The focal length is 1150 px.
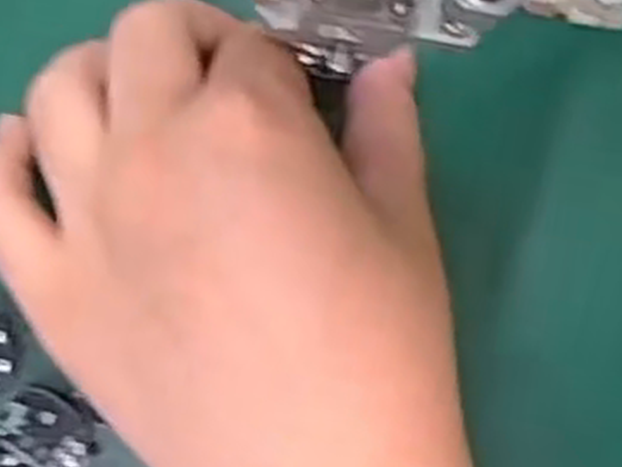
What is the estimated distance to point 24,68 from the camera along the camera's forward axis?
1.125ft

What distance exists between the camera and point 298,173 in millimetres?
247

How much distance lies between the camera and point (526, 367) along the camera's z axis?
1.189 ft

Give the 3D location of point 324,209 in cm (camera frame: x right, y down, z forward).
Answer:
(0.3, -0.5, 24.7)

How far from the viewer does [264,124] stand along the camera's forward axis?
0.248 metres

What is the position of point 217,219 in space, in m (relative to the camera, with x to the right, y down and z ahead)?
(-0.020, -0.003, 0.246)

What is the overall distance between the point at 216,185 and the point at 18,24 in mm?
131

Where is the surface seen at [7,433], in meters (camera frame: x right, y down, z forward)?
(-0.082, 0.054, 0.309)

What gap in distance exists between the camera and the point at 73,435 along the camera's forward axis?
0.309 metres

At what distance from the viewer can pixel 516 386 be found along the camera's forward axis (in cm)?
36.0

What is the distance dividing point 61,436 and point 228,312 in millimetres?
90

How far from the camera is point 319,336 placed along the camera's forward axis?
24.2cm

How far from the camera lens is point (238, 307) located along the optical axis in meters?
0.245

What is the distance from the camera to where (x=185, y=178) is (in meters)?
0.248

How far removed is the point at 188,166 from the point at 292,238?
2.8 cm
